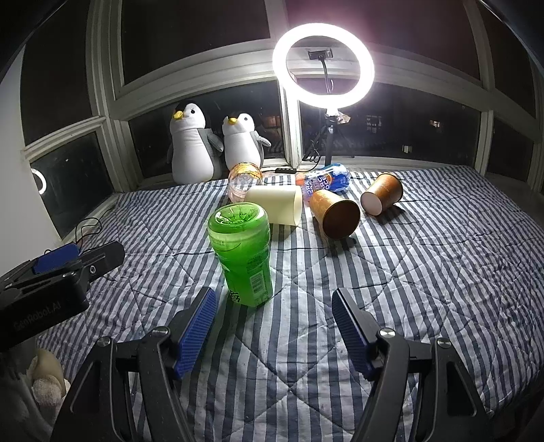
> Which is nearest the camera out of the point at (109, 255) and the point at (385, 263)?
the point at (109, 255)
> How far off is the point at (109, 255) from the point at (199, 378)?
around 16.0 cm
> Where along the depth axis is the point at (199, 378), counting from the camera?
around 18.0 cm
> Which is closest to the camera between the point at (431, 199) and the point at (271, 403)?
the point at (271, 403)
